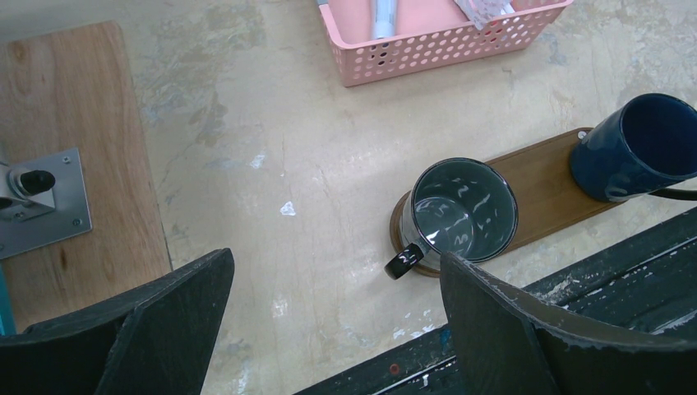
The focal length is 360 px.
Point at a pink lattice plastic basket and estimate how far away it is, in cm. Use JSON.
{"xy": [439, 40], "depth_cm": 40.5}
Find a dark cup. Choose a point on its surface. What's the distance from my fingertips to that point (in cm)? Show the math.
Where the fingertips would meet: at (335, 257), depth ≈ 14.8 cm
Dark cup: at (611, 164), depth ≈ 34.6 cm
Ahead = object depth - fingertip depth = 34.6 - 14.8 = 19.8 cm
Right of the fingertips ≈ 26.2 cm
Down from the fingertips ≈ -5.8 cm
Distance = √(ahead² + right² + down²) = √(19.8² + 26.2² + (-5.8)²) = 33.3 cm
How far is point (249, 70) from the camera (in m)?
0.45
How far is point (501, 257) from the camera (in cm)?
39.7
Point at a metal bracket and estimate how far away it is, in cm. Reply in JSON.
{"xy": [44, 225], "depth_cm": 36.4}
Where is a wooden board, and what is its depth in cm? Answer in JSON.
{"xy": [68, 109], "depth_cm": 40.8}
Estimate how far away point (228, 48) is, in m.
0.46
